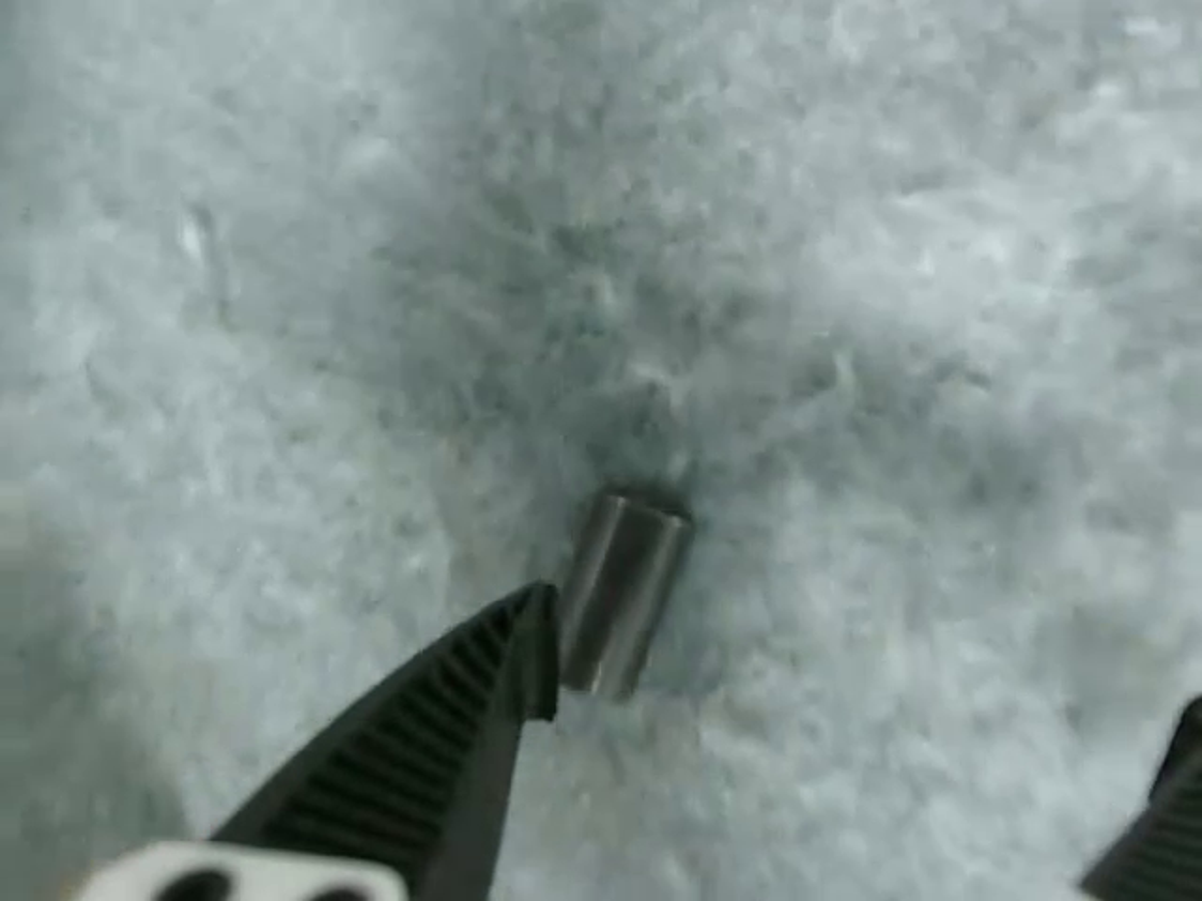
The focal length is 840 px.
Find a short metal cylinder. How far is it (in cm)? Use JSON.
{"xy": [626, 594], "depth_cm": 14.2}
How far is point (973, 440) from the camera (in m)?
0.140
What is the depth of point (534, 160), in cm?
15.4
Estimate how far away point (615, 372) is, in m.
0.151
